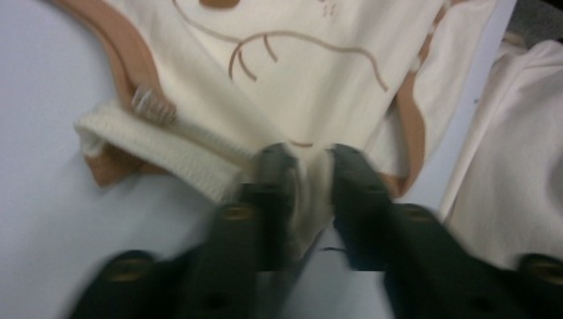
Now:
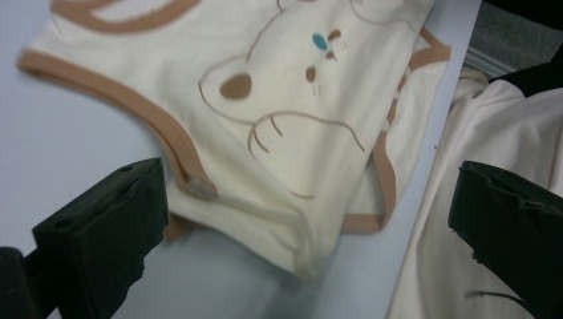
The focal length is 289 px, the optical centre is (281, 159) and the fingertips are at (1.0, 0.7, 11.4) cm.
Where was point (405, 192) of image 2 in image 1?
[436, 150]
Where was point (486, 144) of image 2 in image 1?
[541, 106]
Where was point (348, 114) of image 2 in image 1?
[369, 41]
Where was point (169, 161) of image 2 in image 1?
[114, 74]
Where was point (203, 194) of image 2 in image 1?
[155, 116]
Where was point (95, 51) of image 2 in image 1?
out of view
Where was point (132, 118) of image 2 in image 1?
[73, 20]
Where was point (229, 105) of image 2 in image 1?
[207, 15]
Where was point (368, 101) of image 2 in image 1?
[396, 28]
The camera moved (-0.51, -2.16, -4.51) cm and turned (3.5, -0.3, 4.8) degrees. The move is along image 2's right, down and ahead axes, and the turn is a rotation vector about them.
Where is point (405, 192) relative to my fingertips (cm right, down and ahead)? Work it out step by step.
Match in image 1: (436, 150)
Lens distortion: small
Corrected for the turn = (436, 150) rotated by (-3.5, 0.3, -4.8) degrees = (437, 155)
Parallax in y = 155 - 192 = -37 px
Pixels from centre = 155 - 159 = -4 px
Depth = (focal length * move down - pixels from centre * move ahead) / parallax = (289 * (-2.16) - (-4) * (-4.51)) / (-37) = (-624.24 - 18.04) / (-37) = -642.28 / (-37) = 17.4 cm
Right of the camera = (x - centre x) * depth / focal length = (405 - 281) * 17.4 / 289 = 7.5 cm
Down from the camera = (y - centre y) * depth / focal length = (192 - 159) * 17.4 / 289 = 2.0 cm
Offset = (right, down, depth) - fingertips = (7.5, 2.0, 17.4) - (1.0, 0.7, 11.4) = (6.5, 1.3, 6.0) cm
Between the fingers? no
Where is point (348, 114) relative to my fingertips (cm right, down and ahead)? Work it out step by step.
Match in image 1: (369, 41)
Lens distortion: small
Corrected for the turn = (369, 41) rotated by (-3.5, 0.3, -4.8) degrees = (359, 54)
Parallax in y = 54 - 114 = -60 px
Pixels from centre = 54 - 159 = -105 px
Depth = (focal length * move down - pixels from centre * move ahead) / parallax = (289 * (-2.16) - (-105) * (-4.51)) / (-60) = (-624.24 - 473.55) / (-60) = -1097.79 / (-60) = 18.3 cm
Right of the camera = (x - centre x) * depth / focal length = (348 - 281) * 18.3 / 289 = 4.2 cm
Down from the camera = (y - centre y) * depth / focal length = (114 - 159) * 18.3 / 289 = -2.8 cm
Offset = (right, down, depth) - fingertips = (4.2, -2.8, 18.3) - (1.0, 0.7, 11.4) = (3.2, -3.5, 6.9) cm
Between the fingers? no
